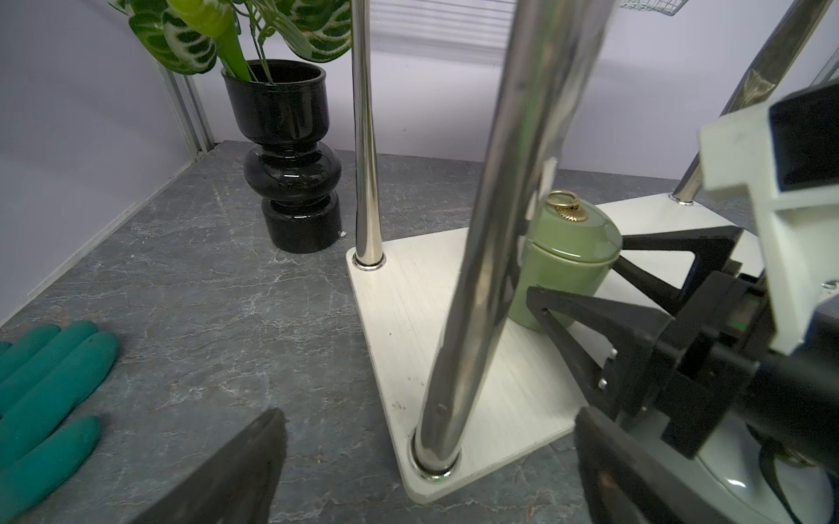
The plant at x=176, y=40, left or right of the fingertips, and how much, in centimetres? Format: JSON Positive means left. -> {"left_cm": 15.1}
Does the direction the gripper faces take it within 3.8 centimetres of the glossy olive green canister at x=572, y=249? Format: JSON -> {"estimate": false}
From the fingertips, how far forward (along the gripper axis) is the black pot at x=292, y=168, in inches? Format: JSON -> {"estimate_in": 9.9}
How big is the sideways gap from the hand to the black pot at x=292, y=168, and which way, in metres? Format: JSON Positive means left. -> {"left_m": 0.136}
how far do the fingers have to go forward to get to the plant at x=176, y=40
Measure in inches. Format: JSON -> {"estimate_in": 6.1}
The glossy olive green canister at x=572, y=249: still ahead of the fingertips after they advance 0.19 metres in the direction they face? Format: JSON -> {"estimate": false}
